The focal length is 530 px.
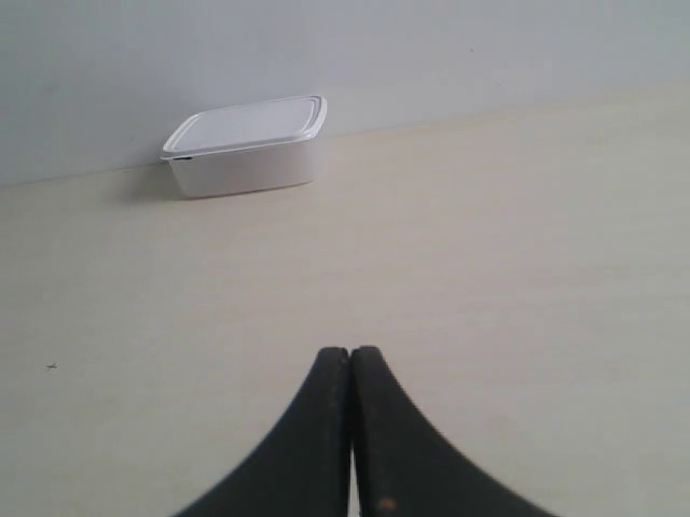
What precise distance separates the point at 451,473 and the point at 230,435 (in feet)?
0.96

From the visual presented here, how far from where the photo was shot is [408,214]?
0.51 meters

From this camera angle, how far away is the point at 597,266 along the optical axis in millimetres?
403

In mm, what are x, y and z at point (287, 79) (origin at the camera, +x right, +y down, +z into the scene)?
(-71, -202, 677)

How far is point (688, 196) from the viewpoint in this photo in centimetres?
45.5

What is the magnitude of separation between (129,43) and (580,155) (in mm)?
544

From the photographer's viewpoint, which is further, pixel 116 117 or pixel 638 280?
pixel 116 117

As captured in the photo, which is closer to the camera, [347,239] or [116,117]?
[347,239]

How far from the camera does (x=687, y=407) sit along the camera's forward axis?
0.29 meters

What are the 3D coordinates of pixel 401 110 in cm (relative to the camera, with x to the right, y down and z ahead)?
(7.5, -16.6, 68.9)

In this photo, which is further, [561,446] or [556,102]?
[556,102]

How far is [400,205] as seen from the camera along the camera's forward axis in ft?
1.75

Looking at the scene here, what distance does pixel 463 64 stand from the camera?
25.58 inches

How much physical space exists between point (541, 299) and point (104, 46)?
0.60 meters

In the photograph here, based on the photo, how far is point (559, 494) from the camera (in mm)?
267

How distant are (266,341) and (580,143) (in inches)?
15.49

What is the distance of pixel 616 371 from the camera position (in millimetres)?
322

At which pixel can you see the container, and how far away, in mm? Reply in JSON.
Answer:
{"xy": [246, 145], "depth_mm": 582}
